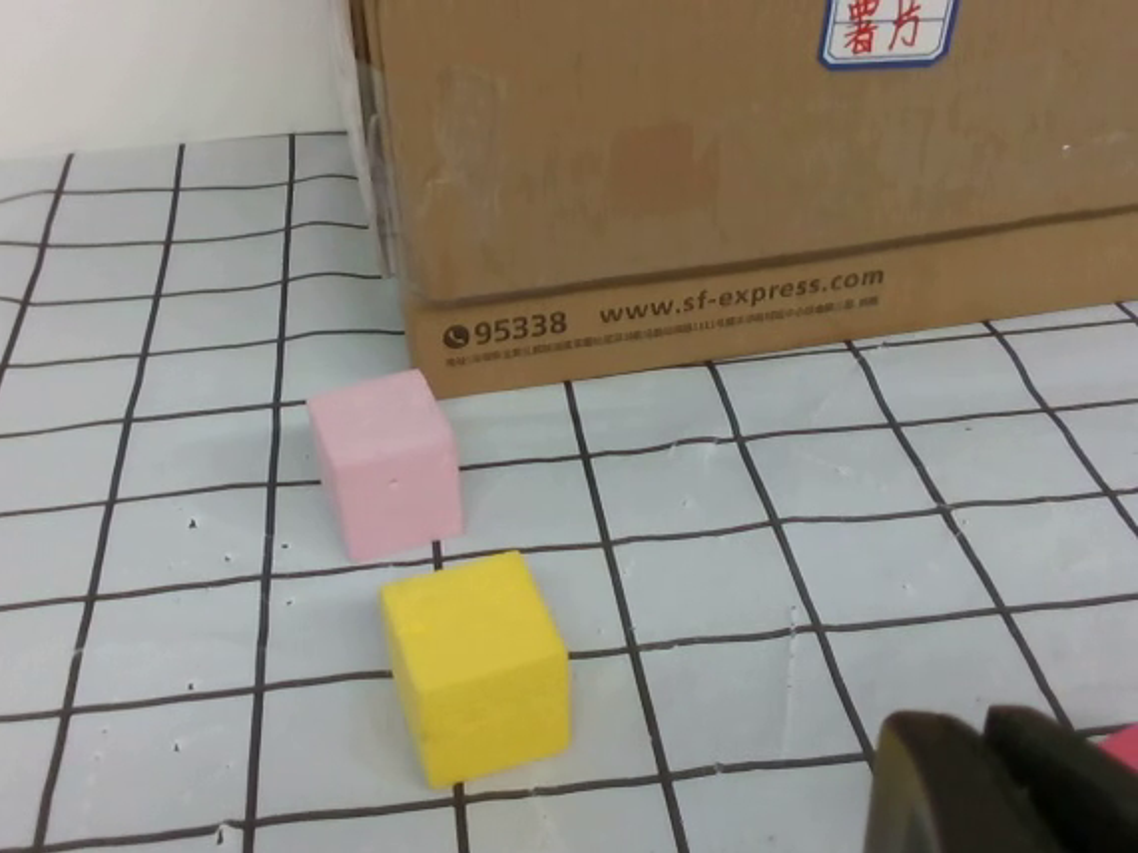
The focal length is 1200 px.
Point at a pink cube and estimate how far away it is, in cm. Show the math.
Pixel: (383, 433)
Edges: (366, 384), (414, 546)
Size in the image = √((414 - 366)² + (546 - 384)²) = 169 px
Actual size ≈ 4.8 cm
Depth = focal length × actual size / size in the image = 1200 × 4.8 / 169 = 34.1 cm
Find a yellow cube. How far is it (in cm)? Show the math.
Pixel: (475, 646)
Edges: (453, 568), (509, 766)
Size in the image = √((509 - 453)² + (766 - 568)²) = 206 px
Actual size ≈ 4.8 cm
Depth = focal length × actual size / size in the image = 1200 × 4.8 / 206 = 28.0 cm
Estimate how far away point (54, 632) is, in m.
0.327
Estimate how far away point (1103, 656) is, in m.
0.303
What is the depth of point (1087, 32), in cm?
34.3
